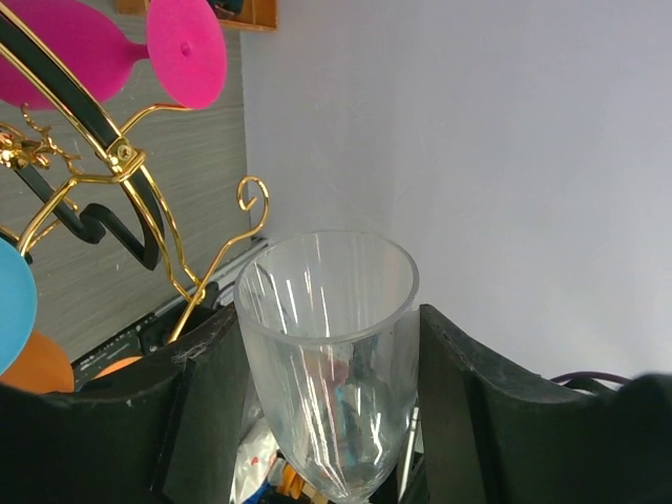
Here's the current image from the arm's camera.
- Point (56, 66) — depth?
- 18.4 centimetres
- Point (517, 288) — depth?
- 81.5 centimetres
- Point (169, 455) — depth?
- 6.1 centimetres
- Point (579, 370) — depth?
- 83.2 centimetres
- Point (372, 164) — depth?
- 82.8 centimetres
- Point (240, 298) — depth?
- 12.3 centimetres
